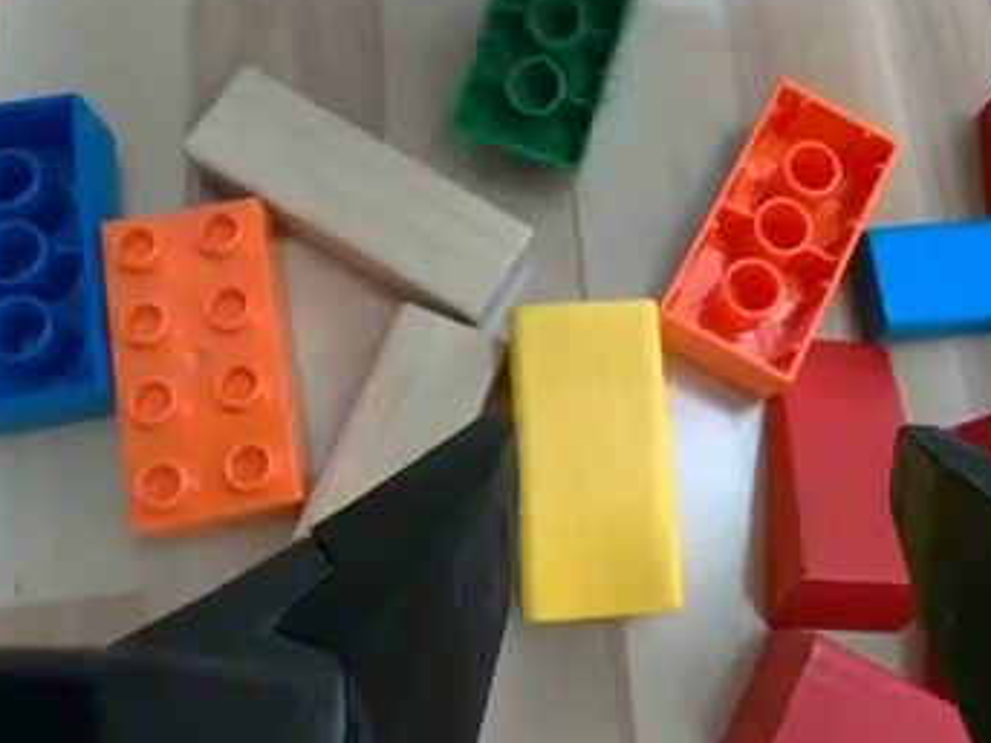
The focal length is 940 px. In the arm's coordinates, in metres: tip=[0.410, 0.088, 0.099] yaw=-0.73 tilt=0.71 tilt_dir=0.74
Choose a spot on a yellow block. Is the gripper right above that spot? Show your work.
Yellow block: at (593, 455)
Where the gripper would land: (652, 529)
Offset right in the image ≈ -0.011 m
Offset up in the image ≈ 0.014 m
Image right, in the arm's axes = (cos(yaw), sin(yaw)) = (cos(-0.73), sin(-0.73)) = (0.745, -0.667)
Image up, in the arm's axes = (-sin(yaw), cos(yaw)) = (0.667, 0.745)
Move = offset right * image right + offset up * image up = -0.011 * (0.745, -0.667) + 0.014 * (0.667, 0.745) = (0.001, 0.018) m
Goal = tip + move = (0.410, 0.088) + (0.001, 0.018) = (0.411, 0.106) m
Length of the move = sqrt(0.001^2 + 0.018^2) = 0.018 m
Lined up (within 0.02 m)? 0.018 < 0.02, so yes
